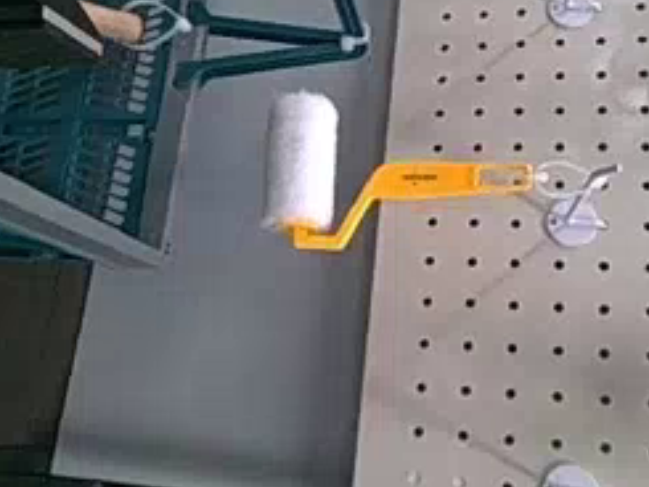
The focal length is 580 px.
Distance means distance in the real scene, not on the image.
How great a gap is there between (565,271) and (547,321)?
0.120 feet

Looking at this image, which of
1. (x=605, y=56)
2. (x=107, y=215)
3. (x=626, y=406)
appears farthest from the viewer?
(x=605, y=56)

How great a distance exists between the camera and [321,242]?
1.140 ft

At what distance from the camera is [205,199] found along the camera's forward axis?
0.504 m

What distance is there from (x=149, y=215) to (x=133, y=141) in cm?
5.3

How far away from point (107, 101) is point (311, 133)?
14.1cm

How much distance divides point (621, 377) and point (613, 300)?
5.0 centimetres

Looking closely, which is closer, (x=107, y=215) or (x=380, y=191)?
(x=380, y=191)

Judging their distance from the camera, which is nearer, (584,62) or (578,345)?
(578,345)

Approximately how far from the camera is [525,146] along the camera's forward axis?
40.3 cm

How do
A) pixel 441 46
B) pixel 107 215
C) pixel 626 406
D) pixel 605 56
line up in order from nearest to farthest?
pixel 626 406 → pixel 107 215 → pixel 605 56 → pixel 441 46

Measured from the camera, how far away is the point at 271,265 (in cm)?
46.7

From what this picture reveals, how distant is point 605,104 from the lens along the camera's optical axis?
39.7 cm

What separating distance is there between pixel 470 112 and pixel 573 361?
0.195 meters

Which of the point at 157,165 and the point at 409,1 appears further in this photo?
the point at 409,1

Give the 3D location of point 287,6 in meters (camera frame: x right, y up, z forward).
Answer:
(-0.033, 0.219, 0.546)

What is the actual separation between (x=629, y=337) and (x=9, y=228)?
353 millimetres

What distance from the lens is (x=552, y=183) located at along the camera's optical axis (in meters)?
0.389

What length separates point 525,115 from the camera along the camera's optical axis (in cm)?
41.1

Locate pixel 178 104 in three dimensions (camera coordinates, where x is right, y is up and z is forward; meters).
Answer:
(-0.090, 0.087, 0.374)

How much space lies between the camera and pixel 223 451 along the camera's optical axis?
1.414ft

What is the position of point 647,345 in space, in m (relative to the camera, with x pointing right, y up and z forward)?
(0.204, -0.064, 0.340)

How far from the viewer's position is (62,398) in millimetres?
486
